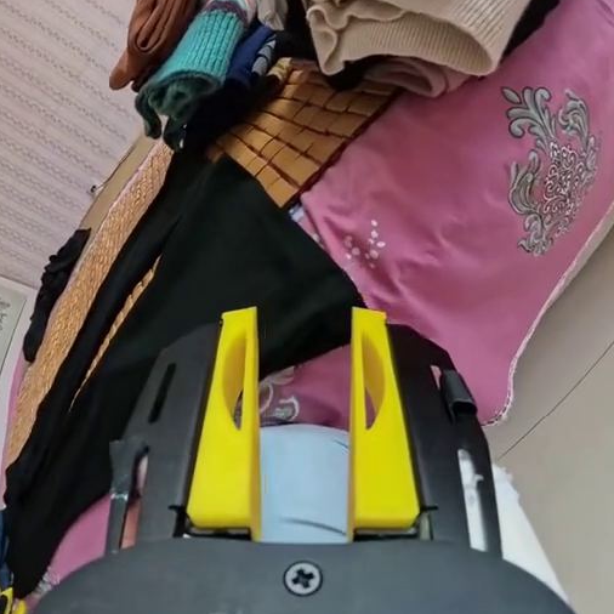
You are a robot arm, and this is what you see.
Question: What's the camera depth reading for the surface at [145, 188]?
[A] 51.7 inches
[B] 29.4 inches
Answer: [B] 29.4 inches

Question: how far away is the surface at [501, 333] from the camera in this shot
[A] 11.6 inches
[B] 22.8 inches
Answer: [A] 11.6 inches

Question: how far away is the surface at [591, 211] from the camera in this shot
[A] 23.6 inches
[B] 11.0 inches
Answer: [B] 11.0 inches

